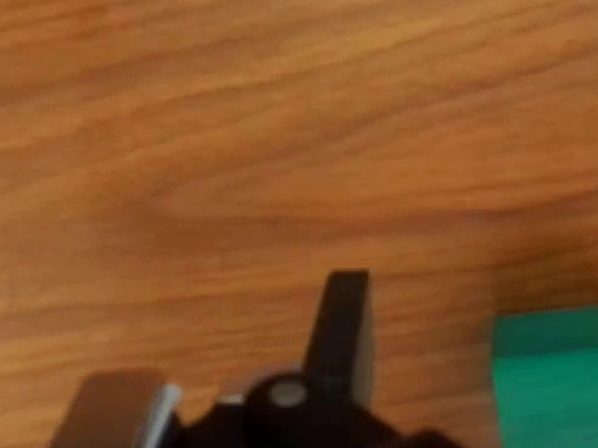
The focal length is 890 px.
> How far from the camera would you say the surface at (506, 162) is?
Seen from the camera, the surface at (506, 162) lies at a depth of 0.205 meters.
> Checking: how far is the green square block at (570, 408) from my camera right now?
The distance between the lens and the green square block at (570, 408) is 0.185 meters.
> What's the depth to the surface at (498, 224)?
The scene depth at the surface at (498, 224) is 0.209 meters.
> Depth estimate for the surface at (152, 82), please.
By my estimate, the surface at (152, 82) is 0.226 meters from the camera.
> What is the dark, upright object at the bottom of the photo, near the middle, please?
A gripper finger
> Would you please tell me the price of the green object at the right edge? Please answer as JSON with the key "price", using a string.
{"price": "cannot be determined from the photo"}
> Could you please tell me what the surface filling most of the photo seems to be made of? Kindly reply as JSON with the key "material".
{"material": "wood or a wood-look laminate"}
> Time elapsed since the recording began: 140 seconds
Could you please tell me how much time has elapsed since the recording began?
140 seconds have elapsed since the recording began.
